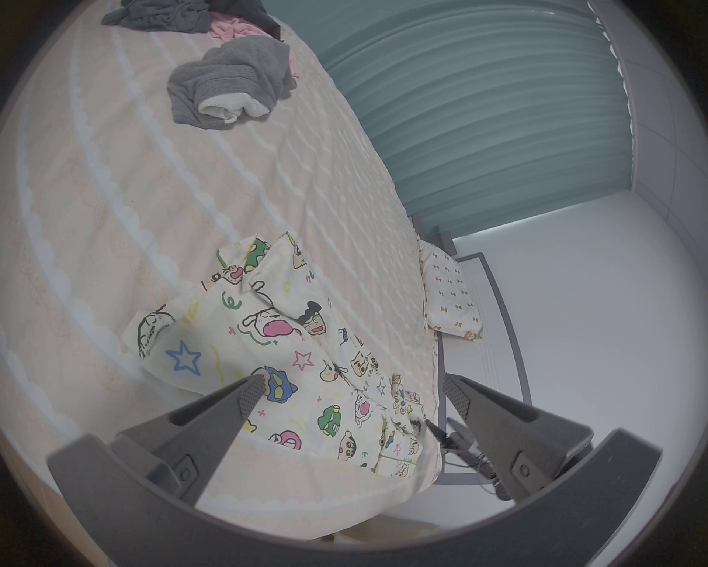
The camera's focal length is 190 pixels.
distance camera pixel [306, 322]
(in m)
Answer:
0.197 m
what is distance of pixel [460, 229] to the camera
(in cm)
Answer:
158.3 cm
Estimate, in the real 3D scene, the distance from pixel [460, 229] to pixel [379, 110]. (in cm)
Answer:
119.7 cm
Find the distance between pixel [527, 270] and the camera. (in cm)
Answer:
105.1 cm
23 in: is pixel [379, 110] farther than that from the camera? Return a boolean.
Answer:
true
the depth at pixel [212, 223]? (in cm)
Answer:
16.5 cm
